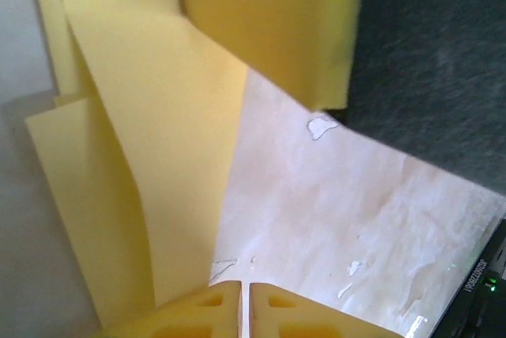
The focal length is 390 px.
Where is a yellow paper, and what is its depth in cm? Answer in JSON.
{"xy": [94, 191], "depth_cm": 7.2}
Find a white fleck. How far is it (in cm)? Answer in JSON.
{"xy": [318, 126], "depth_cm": 11.8}
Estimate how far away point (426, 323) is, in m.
0.27
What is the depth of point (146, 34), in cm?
7.1
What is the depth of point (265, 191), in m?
0.11
